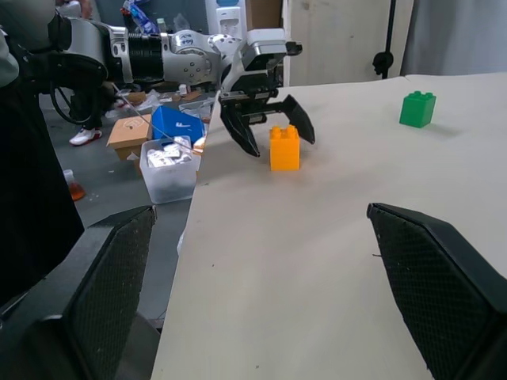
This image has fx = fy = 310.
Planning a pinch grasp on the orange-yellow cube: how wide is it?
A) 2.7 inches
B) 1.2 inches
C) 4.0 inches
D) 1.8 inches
B

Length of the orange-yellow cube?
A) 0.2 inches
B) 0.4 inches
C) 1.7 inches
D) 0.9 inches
C

